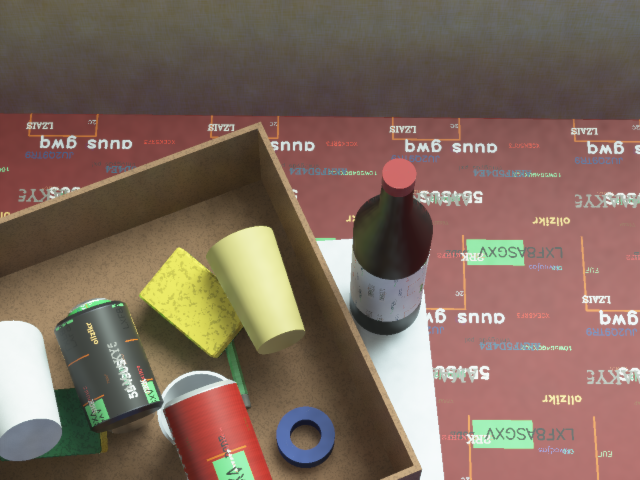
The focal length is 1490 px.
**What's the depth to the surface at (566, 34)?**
The scene depth at the surface at (566, 34) is 1.77 metres.

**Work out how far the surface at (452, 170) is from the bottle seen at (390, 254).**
distance from the surface at (452, 170) to the bottle seen at (390, 254) is roughly 0.29 metres

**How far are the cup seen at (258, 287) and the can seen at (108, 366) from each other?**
The distance separating the cup seen at (258, 287) and the can seen at (108, 366) is roughly 0.17 metres.

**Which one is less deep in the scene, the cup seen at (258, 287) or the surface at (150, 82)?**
In this photo, of the cup seen at (258, 287) and the surface at (150, 82), the one closer to the camera is the cup seen at (258, 287).

